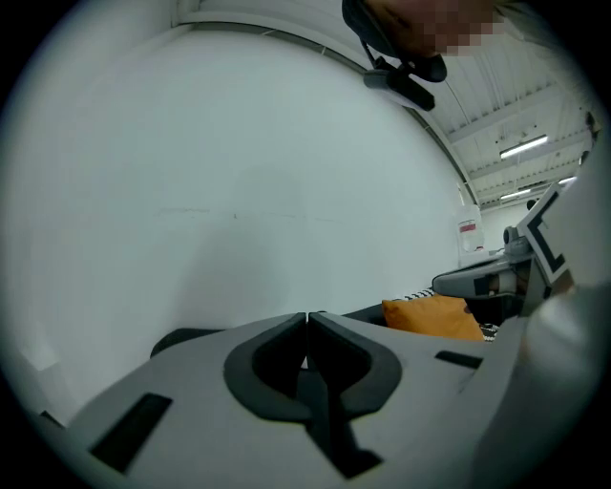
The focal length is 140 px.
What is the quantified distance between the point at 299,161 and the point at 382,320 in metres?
0.528

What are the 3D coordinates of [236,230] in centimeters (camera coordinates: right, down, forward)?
(-15.3, -2.9, 29.3)

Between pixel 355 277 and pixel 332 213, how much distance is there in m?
0.202

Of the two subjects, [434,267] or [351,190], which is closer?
[351,190]

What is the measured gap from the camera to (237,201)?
11.94 inches

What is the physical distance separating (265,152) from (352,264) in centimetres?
40.7

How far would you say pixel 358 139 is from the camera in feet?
1.824

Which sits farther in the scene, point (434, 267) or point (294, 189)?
point (434, 267)

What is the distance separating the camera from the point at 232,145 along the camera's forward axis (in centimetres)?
31.4

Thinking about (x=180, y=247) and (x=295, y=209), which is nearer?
(x=180, y=247)

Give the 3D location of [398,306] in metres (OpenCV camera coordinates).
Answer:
(0.231, 0.157, 0.311)

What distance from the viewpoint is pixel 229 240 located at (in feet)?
0.933

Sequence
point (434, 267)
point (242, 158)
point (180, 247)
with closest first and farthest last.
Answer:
point (180, 247), point (242, 158), point (434, 267)

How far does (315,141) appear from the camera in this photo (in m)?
0.439

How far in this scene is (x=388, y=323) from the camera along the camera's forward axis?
0.323 m

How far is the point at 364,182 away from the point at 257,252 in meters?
0.461

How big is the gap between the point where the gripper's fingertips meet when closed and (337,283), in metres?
0.287

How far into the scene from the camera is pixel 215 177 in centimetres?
28.7

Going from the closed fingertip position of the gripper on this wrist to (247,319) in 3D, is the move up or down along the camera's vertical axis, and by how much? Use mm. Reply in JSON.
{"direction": "down", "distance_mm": 108}

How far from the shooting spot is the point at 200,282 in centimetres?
24.7

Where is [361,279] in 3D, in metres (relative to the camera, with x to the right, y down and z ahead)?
(0.168, 0.109, 0.420)

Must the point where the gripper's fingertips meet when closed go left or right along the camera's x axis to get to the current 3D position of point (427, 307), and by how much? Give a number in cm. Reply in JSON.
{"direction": "right", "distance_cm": 32.0}

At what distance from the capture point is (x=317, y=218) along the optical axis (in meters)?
0.386

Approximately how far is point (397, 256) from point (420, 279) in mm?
237

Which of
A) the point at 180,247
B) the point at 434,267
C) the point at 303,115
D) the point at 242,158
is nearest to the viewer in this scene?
the point at 180,247

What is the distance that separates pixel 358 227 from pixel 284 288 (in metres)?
0.296

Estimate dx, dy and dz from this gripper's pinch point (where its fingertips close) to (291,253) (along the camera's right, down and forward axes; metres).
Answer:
(-0.044, -0.031, 0.230)
